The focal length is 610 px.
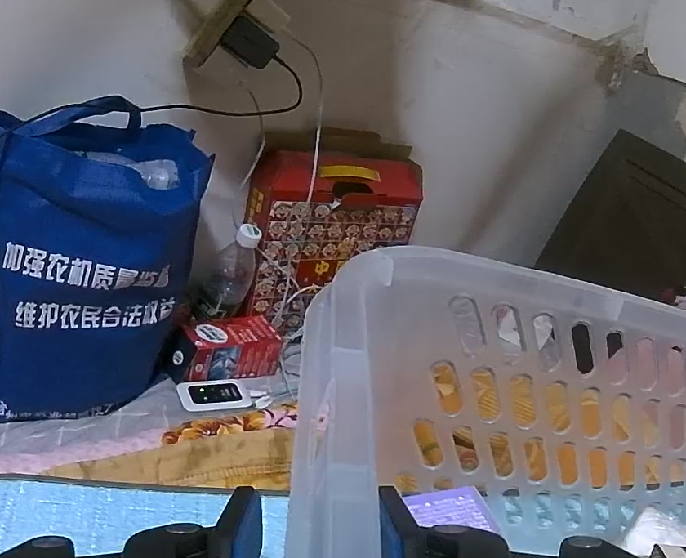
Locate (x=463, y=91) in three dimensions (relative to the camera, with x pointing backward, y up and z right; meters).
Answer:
(-0.936, 0.303, 0.193)

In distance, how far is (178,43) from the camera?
0.679 m

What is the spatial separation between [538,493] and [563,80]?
3.195 ft

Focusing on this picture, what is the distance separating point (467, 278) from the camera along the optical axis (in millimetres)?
201

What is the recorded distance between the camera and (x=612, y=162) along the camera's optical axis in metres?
1.107

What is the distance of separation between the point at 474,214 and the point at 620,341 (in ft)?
2.915

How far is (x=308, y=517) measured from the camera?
108mm

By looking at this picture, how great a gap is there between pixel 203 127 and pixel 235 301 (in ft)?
0.806

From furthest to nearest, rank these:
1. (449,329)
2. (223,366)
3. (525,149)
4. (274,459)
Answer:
(525,149) > (223,366) > (274,459) > (449,329)

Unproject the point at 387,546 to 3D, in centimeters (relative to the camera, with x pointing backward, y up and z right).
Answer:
(-10.4, -4.9, 0.9)

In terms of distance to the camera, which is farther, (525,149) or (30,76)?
(525,149)

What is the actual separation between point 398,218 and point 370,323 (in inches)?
29.73

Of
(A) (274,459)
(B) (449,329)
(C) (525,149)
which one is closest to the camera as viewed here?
(B) (449,329)

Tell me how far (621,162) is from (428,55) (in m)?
0.479

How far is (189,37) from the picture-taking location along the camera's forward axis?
2.236 ft

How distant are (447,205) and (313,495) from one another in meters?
0.966

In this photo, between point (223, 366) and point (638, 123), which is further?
point (638, 123)

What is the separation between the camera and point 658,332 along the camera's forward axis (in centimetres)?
21.5

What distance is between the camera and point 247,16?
0.669 m

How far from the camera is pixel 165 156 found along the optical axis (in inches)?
25.93

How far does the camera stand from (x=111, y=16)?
62.0 centimetres

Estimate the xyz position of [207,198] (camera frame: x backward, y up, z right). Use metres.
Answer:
(-0.808, 0.112, -0.182)

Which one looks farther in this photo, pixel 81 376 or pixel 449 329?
pixel 81 376
